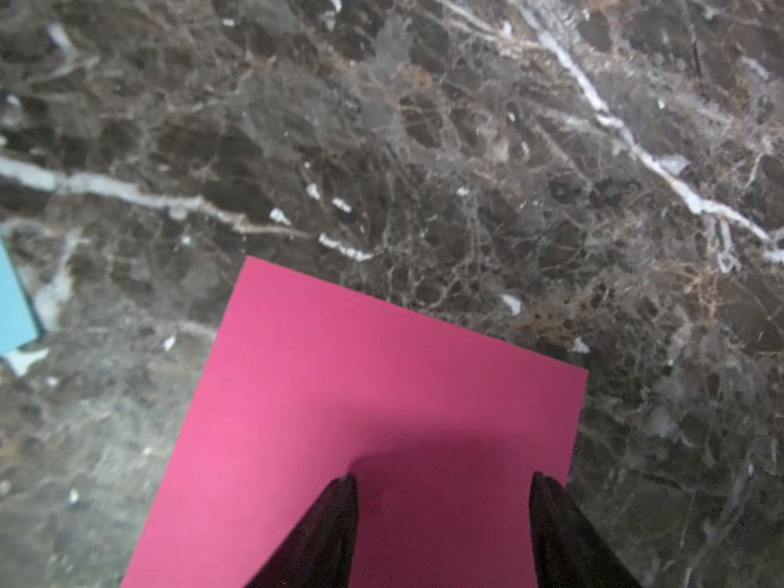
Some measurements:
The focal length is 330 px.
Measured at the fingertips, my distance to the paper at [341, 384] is 4 centimetres.
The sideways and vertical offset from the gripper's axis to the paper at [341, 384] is 3 centimetres left and 2 centimetres up.
